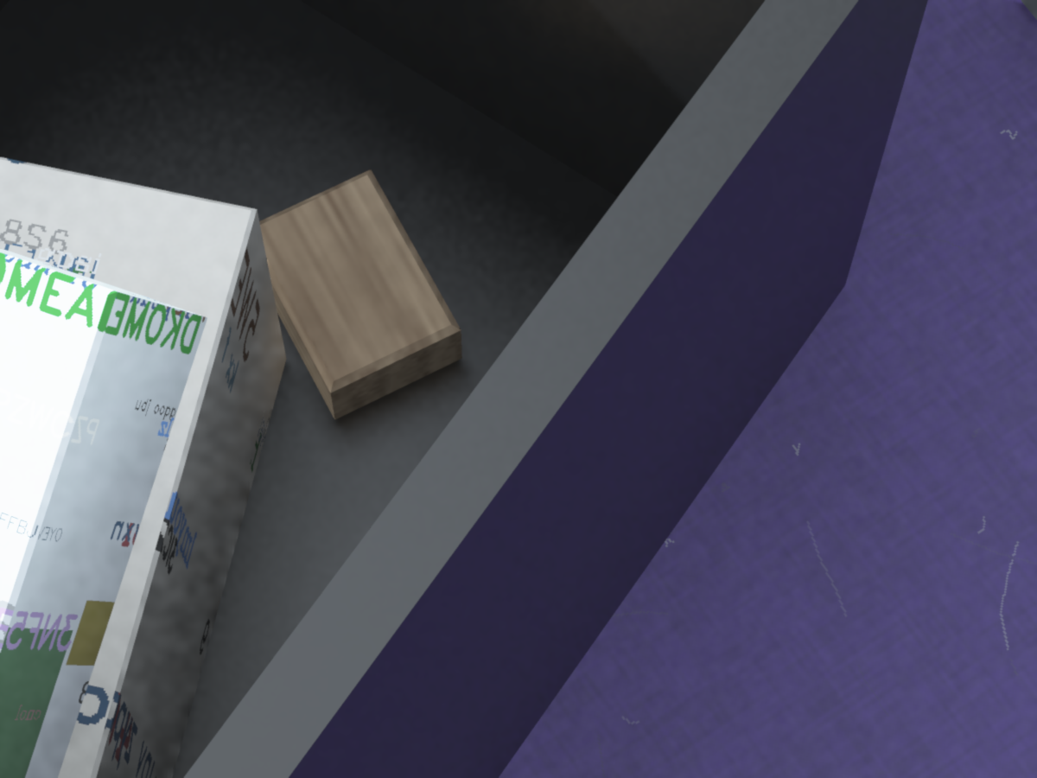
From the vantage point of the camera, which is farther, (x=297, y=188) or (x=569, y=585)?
(x=297, y=188)

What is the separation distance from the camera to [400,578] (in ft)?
1.23

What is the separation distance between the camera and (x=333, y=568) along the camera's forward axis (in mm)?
551

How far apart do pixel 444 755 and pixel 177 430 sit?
0.247 feet

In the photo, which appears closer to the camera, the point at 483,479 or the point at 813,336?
the point at 483,479

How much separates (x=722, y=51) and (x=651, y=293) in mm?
115

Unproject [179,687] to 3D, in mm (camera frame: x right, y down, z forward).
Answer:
(-65, 58, 522)

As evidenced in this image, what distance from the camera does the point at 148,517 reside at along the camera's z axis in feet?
1.56

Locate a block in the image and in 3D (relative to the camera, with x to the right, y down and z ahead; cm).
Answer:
(356, 295), at (-3.3, -1.9, 55.4)

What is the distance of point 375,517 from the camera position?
1.822 ft

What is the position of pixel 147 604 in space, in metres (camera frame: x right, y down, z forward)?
(-0.065, 0.038, 0.474)

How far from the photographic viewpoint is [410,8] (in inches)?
22.34

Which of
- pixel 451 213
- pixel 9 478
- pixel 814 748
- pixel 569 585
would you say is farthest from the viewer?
pixel 451 213

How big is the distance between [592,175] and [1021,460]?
0.11m

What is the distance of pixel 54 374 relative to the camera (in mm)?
378

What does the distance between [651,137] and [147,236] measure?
110mm

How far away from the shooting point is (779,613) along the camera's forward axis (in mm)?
551

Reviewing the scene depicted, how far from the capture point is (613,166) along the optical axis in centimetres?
57.0
